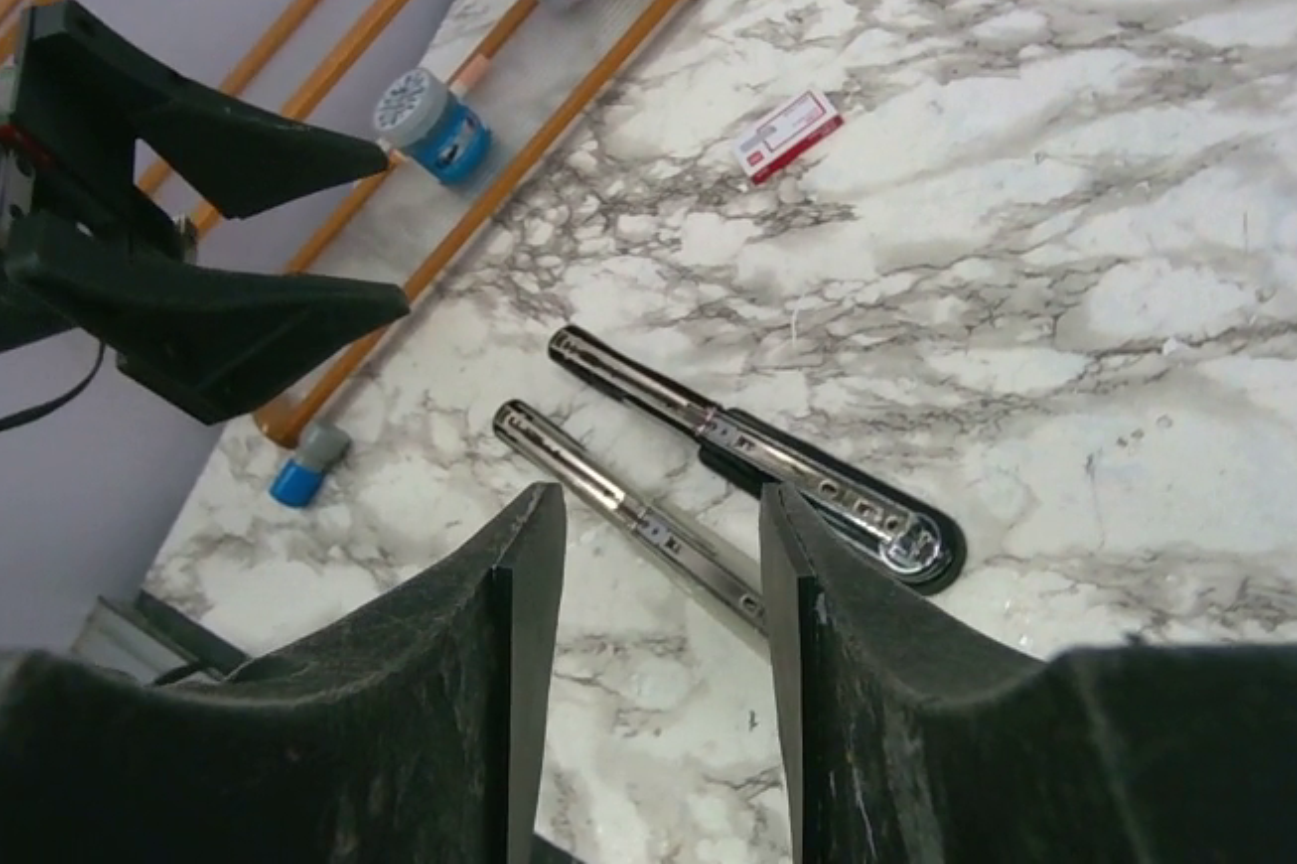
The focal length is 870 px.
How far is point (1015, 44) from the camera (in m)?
0.50
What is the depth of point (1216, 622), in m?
0.33
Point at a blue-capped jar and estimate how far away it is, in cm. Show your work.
Position in the image: (430, 128)
Endpoints: (386, 91), (481, 160)
Size in pixels = √((481 - 386)² + (160 - 91)²) = 117 px
True size ≈ 8.8 cm
Distance from the camera = focal length × true size / size in pixels = 870 × 8.8 / 117 = 65.4 cm
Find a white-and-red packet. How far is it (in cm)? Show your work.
Position in the image: (805, 120)
Endpoints: (741, 164), (829, 102)
Size in pixels = √((829 - 741)² + (164 - 102)²) = 108 px
True size ≈ 6.7 cm
Distance from the camera = focal length × true size / size in pixels = 870 × 6.7 / 108 = 54.0 cm
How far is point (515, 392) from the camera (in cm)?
59.2
